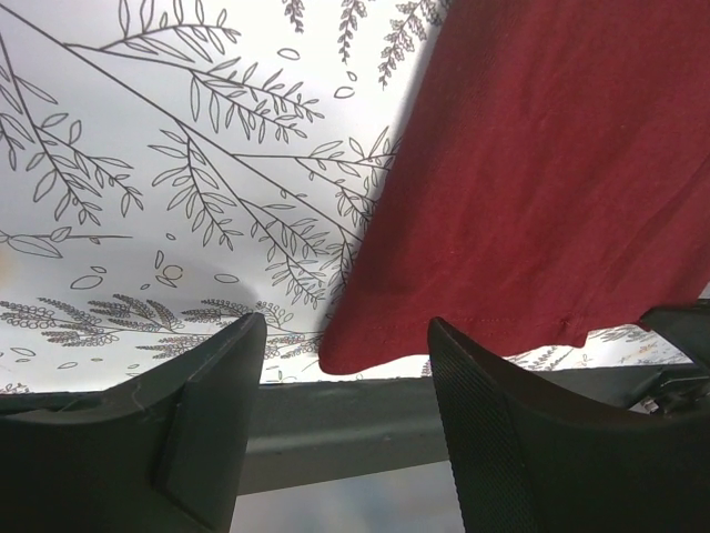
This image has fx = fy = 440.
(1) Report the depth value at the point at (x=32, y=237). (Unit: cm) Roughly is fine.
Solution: 11 cm
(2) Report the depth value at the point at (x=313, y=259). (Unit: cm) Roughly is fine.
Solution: 15 cm
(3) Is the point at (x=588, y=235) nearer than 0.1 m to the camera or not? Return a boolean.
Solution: false
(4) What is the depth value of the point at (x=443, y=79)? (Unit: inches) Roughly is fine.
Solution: 4 in
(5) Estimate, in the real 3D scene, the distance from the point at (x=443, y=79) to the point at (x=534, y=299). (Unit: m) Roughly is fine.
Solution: 0.12 m
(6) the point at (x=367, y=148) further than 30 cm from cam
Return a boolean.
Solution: false
